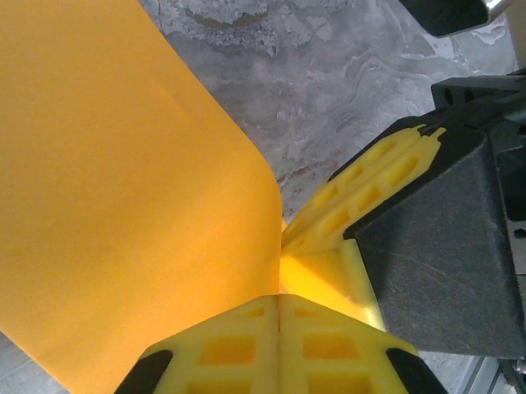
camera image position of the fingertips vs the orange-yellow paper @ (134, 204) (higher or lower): lower
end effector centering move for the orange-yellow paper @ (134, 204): left: 51 millimetres and up: 13 millimetres
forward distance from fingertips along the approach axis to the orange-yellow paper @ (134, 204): 38 millimetres
